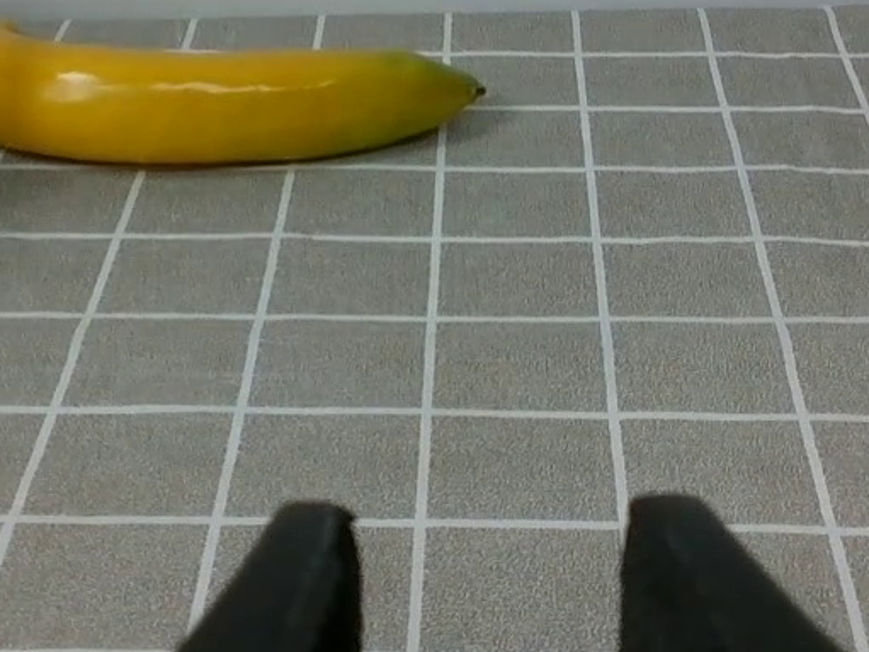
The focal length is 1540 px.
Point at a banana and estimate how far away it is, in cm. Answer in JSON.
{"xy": [204, 97], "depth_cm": 47.9}
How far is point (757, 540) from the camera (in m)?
0.356
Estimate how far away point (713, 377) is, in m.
0.405
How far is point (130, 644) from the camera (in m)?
0.332
